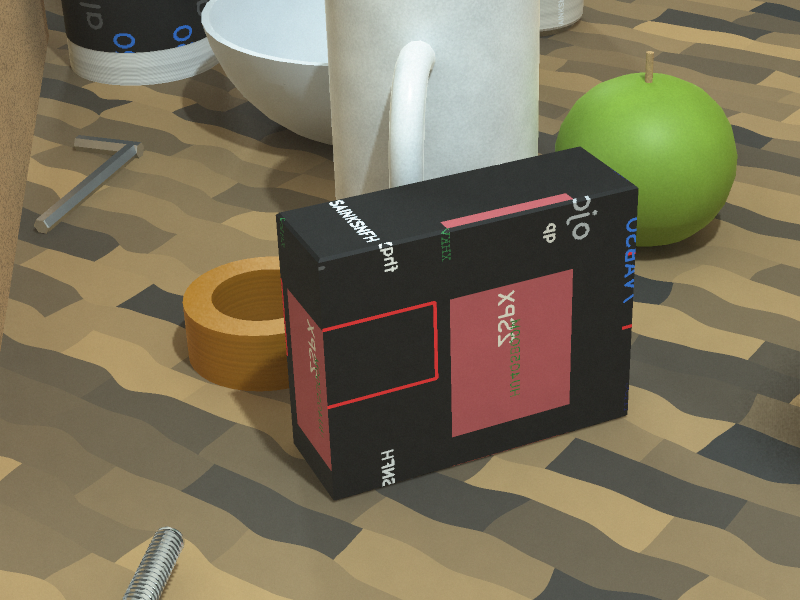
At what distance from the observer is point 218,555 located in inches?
15.36

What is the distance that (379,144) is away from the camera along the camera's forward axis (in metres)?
0.474

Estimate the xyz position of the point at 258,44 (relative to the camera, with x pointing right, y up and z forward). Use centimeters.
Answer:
(-5.9, 10.6, 64.3)

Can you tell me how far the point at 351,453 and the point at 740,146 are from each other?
0.263m

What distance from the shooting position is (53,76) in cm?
68.7

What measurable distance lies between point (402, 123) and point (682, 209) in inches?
4.54

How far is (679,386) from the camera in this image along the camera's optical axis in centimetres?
45.1

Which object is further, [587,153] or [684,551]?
[587,153]

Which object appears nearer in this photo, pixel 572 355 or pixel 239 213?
pixel 572 355

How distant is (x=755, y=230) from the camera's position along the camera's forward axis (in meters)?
0.536

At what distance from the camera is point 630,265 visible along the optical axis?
414 mm

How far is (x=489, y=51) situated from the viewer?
458 millimetres

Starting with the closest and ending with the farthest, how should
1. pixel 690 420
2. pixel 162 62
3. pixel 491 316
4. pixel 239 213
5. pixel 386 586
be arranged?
pixel 386 586 → pixel 491 316 → pixel 690 420 → pixel 239 213 → pixel 162 62

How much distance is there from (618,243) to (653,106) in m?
0.104

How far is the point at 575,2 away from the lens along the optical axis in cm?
71.1

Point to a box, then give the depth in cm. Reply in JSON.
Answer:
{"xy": [457, 316], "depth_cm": 39.7}

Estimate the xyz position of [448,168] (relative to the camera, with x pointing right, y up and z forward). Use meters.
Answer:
(0.015, 0.040, 0.472)

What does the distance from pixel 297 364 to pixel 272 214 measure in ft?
0.520
